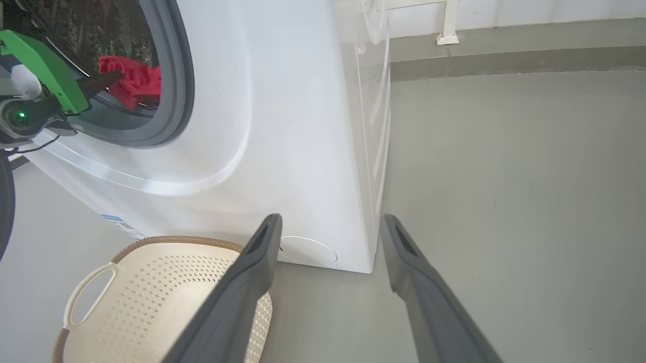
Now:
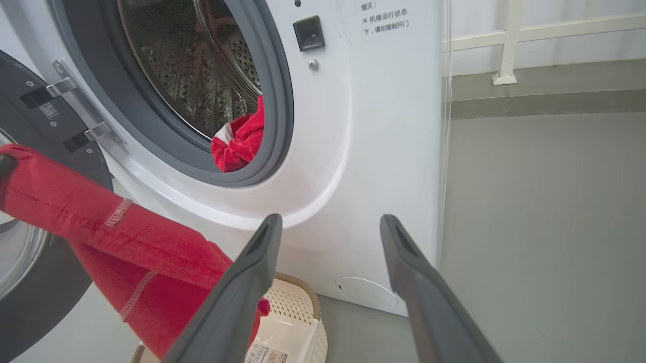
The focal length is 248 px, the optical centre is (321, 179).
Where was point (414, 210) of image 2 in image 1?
[332, 155]
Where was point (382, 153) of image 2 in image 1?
[287, 87]
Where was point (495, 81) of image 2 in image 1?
[439, 42]
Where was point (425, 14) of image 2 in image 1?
out of view
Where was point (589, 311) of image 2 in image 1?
[512, 251]
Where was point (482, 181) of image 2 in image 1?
[423, 139]
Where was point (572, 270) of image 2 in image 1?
[498, 215]
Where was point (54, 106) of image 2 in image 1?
out of view
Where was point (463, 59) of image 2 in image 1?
[408, 18]
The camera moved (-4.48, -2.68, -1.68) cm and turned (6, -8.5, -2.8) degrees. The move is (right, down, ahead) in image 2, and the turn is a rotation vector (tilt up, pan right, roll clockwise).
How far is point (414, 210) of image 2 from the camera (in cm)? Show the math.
In image 1: (332, 155)
Lens distortion: small
Corrected for the turn = (332, 155) rotated by (-6, 8.5, 2.8) degrees = (370, 182)
Disparity in x = 370 - 414 = -44 px
Pixels from centre = 370 - 321 = 49 px
Depth = (focal length × move right - pixels from centre × move ahead) / disparity = (248 × (-4.48) - 49 × (-1.68)) / (-44) = (-1111.04 - (-82.32)) / (-44) = -1028.72 / (-44) = 23.4 cm
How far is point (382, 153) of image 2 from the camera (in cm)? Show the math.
In image 1: (287, 87)
Lens distortion: small
Corrected for the turn = (287, 87) rotated by (-6, 8.5, 2.8) degrees = (328, 116)
Disparity in x = 328 - 382 = -54 px
Pixels from centre = 328 - 321 = 7 px
Depth = (focal length × move right - pixels from centre × move ahead) / disparity = (248 × (-4.48) - 7 × (-1.68)) / (-54) = (-1111.04 - (-11.76)) / (-54) = -1099.28 / (-54) = 20.4 cm
